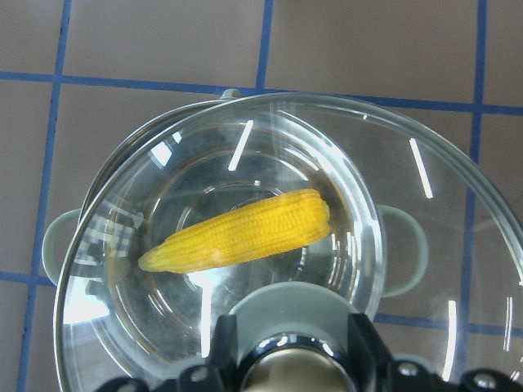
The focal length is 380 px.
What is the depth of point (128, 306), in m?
0.239
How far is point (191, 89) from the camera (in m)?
0.438
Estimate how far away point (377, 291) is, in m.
0.272
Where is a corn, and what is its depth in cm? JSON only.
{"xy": [286, 222], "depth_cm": 30.2}
